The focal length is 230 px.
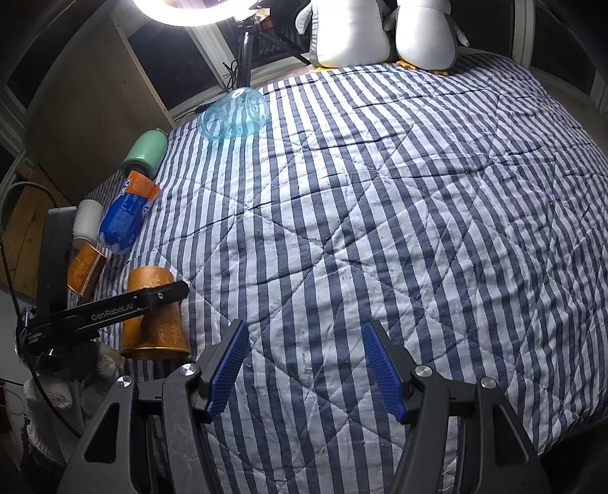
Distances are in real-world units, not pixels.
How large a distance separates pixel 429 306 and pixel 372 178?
0.461 ft

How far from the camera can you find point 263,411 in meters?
0.17

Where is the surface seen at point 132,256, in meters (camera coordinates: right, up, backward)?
(-0.264, 0.011, -0.288)

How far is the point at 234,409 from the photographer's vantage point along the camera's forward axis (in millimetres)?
177

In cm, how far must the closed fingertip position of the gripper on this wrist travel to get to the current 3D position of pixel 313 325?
6.4

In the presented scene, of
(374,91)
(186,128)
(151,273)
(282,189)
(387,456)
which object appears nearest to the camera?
(387,456)

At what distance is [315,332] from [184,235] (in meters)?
0.20

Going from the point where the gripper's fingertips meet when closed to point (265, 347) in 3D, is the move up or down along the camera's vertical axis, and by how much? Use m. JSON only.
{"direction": "down", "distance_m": 0.036}

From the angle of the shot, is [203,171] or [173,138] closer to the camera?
[203,171]

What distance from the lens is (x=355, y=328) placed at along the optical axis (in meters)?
0.18

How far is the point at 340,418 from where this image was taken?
15.7 centimetres

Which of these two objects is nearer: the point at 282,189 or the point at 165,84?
the point at 282,189

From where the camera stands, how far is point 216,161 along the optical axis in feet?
1.02

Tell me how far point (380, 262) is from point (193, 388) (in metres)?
0.17

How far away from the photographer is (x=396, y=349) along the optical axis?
3.38 inches

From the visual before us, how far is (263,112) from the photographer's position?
298 millimetres

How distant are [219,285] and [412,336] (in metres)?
0.19

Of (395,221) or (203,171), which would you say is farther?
(203,171)

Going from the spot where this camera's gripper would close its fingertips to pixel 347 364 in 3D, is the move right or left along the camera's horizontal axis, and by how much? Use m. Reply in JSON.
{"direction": "right", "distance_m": 0.032}

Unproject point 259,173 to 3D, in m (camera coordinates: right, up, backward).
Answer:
(-0.057, 0.112, -0.272)

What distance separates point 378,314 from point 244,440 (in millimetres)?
166

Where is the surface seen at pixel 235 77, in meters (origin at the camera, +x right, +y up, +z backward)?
(-0.161, 0.426, -0.394)

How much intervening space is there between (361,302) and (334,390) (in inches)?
2.99

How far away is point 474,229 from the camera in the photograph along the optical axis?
0.18 meters

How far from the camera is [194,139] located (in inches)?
14.37

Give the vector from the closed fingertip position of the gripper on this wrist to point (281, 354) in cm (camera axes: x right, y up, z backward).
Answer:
(-2.2, -4.0, -5.8)

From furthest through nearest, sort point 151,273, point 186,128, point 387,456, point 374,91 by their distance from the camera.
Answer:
point 186,128, point 374,91, point 151,273, point 387,456
